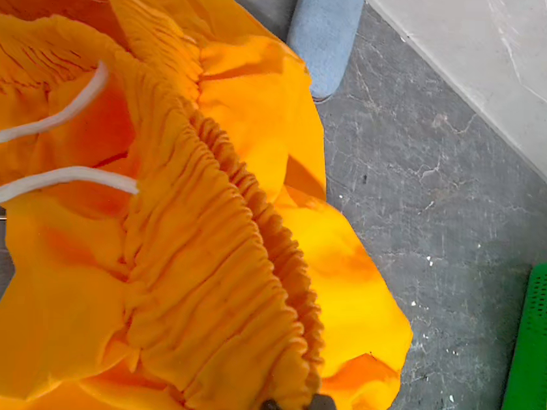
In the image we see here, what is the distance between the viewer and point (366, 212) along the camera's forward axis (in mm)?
437

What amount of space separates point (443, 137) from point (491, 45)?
0.368 ft

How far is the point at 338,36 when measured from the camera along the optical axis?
380 millimetres

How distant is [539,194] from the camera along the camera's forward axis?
67.2cm

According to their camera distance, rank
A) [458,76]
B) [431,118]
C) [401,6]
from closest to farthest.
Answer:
[401,6] < [431,118] < [458,76]

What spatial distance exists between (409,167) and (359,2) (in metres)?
0.18

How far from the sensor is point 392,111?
1.541ft

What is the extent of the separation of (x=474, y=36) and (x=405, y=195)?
195 mm

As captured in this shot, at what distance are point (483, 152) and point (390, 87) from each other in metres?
0.20

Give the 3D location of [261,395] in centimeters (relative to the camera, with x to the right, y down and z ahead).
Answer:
(-0.2, 3.5, 9.0)

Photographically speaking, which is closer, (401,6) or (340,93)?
(340,93)

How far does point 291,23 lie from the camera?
15.40 inches

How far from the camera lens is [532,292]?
0.60 m

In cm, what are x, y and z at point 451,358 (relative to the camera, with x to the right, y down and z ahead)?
(20.8, 16.5, 50.5)

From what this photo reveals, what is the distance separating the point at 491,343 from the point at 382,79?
35.0 cm

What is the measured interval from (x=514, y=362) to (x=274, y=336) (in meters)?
0.60

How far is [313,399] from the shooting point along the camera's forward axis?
9.2 centimetres

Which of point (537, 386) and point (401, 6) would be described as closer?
point (401, 6)

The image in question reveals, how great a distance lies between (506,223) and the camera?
1.977 ft

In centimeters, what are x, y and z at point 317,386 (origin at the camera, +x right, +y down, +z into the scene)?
(0.9, 3.3, 8.8)

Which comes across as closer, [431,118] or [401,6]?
[401,6]

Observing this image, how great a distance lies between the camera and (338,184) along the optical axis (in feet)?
1.36

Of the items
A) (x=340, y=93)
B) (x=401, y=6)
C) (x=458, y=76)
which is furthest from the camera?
(x=458, y=76)
